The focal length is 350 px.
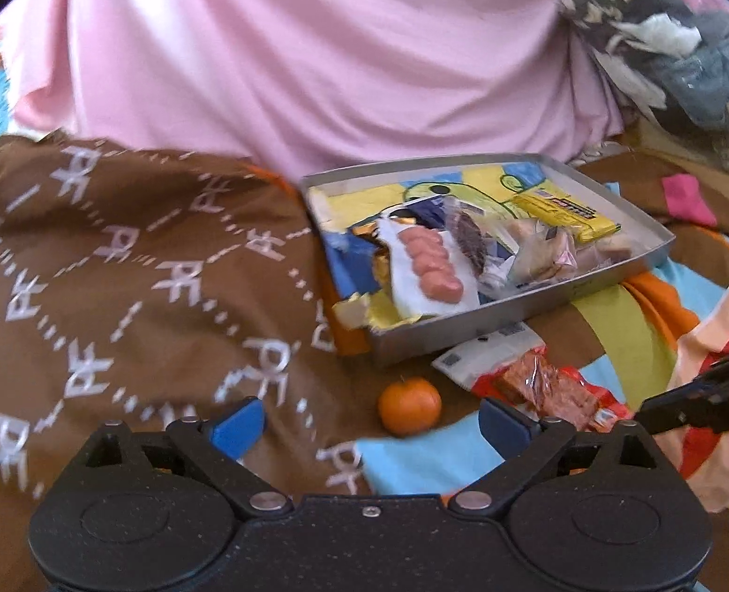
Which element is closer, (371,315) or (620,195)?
(371,315)

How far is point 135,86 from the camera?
28.3 cm

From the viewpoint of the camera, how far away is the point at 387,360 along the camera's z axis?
0.710 ft

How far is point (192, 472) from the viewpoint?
0.070 m

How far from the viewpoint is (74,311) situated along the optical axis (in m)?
0.146

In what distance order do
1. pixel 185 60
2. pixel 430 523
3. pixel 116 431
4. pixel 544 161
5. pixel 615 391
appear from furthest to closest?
1. pixel 544 161
2. pixel 185 60
3. pixel 615 391
4. pixel 116 431
5. pixel 430 523

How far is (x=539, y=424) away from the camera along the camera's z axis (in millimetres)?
93

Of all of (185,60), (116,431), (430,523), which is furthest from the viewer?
(185,60)

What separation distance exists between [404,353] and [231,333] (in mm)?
104

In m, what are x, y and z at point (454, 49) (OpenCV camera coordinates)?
(0.122, -0.345, 0.389)

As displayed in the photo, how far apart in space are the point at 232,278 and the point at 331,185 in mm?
234

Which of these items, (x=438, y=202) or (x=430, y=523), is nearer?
(x=430, y=523)

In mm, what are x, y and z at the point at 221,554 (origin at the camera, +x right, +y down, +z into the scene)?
(-24, 41, 42)

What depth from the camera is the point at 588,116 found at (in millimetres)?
476

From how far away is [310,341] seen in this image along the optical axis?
0.213 metres

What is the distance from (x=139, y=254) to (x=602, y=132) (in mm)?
683

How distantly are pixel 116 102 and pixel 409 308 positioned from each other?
39.0 cm

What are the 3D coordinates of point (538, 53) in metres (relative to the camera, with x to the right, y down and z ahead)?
(0.277, -0.400, 0.417)

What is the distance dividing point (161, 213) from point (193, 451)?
7.42 inches

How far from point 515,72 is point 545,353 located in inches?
17.10

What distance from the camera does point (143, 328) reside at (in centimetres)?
15.4

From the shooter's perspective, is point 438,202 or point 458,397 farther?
point 438,202

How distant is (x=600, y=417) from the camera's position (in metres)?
0.171
